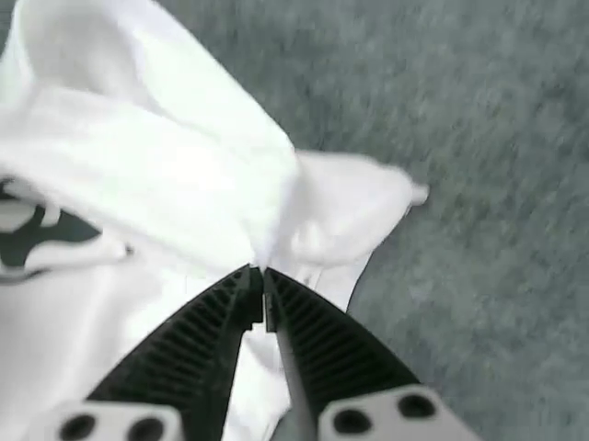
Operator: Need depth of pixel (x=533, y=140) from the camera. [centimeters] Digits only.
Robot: 18.2
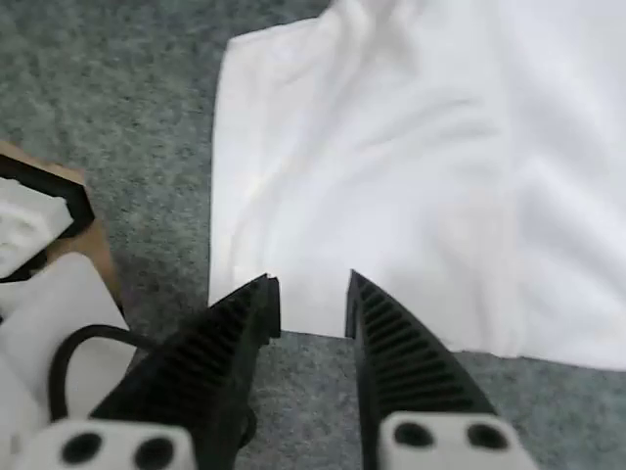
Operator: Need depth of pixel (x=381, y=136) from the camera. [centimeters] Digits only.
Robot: 14.8
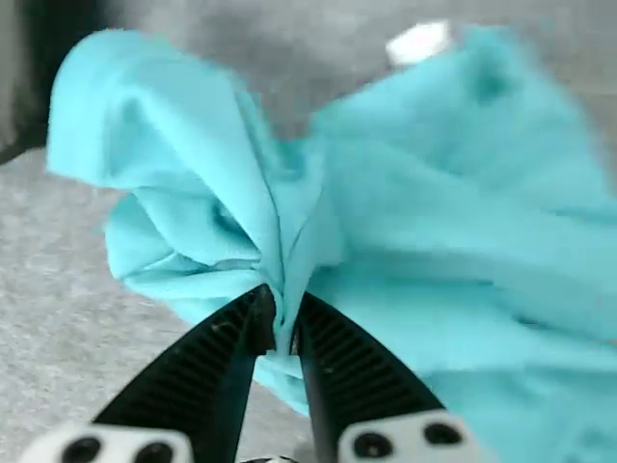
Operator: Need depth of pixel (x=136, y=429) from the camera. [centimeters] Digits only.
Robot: 7.7
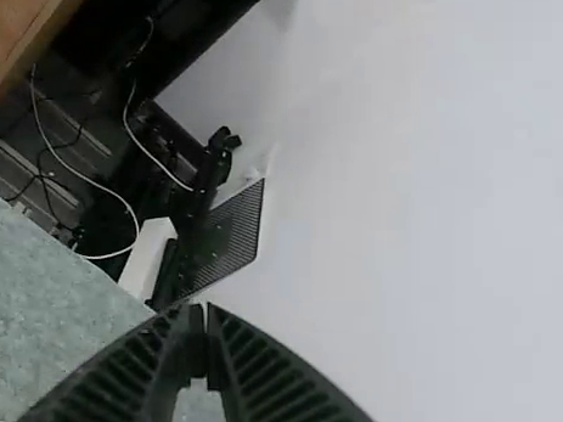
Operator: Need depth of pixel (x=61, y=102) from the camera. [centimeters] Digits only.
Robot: 121.5
